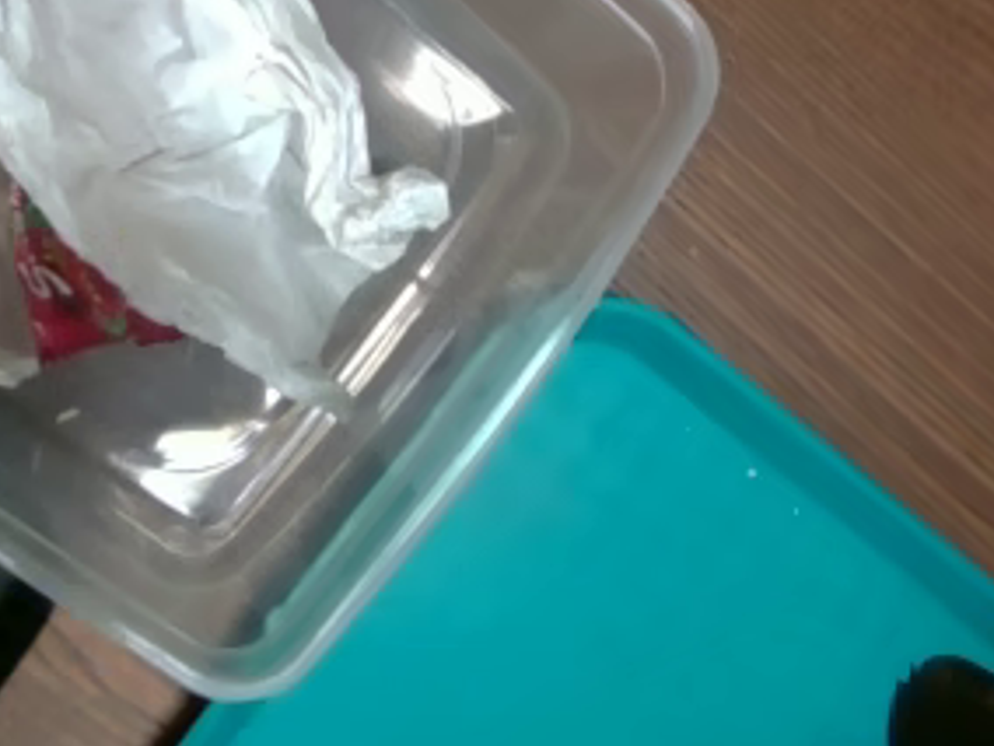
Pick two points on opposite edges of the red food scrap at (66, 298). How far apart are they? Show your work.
Real size ≈ 2.1 cm
Edges: (34, 335), (95, 267)
Apparent size = √((95 − 34)² + (335 − 267)²) = 91 px
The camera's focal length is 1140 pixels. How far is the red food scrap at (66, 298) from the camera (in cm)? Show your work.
Depth = focal length × real size ÷ apparent size = 1140 × 2.1 ÷ 91 = 26.3 cm
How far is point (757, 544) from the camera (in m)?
0.37
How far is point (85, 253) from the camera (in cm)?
26.5
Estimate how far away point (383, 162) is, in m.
0.34
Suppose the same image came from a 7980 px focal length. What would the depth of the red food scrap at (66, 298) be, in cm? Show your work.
Depth = focal length × real size ÷ apparent size = 7980 × 2.1 ÷ 91 = 184.2 cm
